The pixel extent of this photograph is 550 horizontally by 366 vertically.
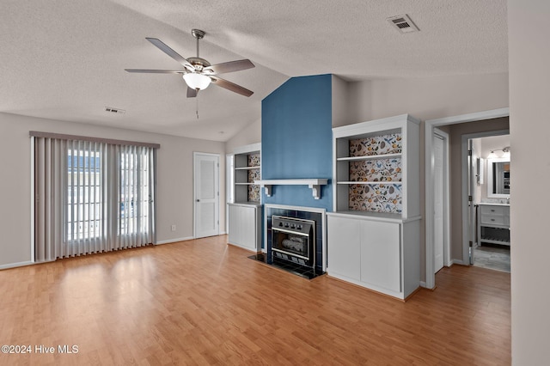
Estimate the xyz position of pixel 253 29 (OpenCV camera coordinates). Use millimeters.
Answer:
(-211, -1477, 2525)

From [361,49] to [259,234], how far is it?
359 cm

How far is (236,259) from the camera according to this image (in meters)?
4.61

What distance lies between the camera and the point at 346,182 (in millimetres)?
3711

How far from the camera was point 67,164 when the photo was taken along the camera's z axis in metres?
4.64

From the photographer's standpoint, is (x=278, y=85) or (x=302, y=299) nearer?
(x=302, y=299)

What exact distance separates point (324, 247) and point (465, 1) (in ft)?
10.2

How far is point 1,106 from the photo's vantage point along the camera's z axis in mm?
3914

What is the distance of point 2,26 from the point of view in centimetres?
240

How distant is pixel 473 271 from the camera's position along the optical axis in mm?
3893

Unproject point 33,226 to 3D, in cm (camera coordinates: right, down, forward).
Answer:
(-400, 72, 434)

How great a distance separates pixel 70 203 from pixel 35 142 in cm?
113

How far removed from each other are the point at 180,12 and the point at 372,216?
2977 mm

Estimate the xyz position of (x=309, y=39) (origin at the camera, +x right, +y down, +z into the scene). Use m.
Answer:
(0.35, -1.42, 2.61)

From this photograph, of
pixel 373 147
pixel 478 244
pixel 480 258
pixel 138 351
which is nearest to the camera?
pixel 138 351

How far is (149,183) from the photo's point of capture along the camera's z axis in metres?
5.64

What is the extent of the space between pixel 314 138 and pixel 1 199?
197 inches

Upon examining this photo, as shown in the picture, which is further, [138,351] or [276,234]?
[276,234]

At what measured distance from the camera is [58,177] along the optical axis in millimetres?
4535

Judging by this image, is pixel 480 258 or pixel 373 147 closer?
pixel 373 147

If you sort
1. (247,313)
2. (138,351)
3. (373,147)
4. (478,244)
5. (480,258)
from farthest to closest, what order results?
1. (478,244)
2. (480,258)
3. (373,147)
4. (247,313)
5. (138,351)

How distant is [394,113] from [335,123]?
0.81m

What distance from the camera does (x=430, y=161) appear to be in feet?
11.1
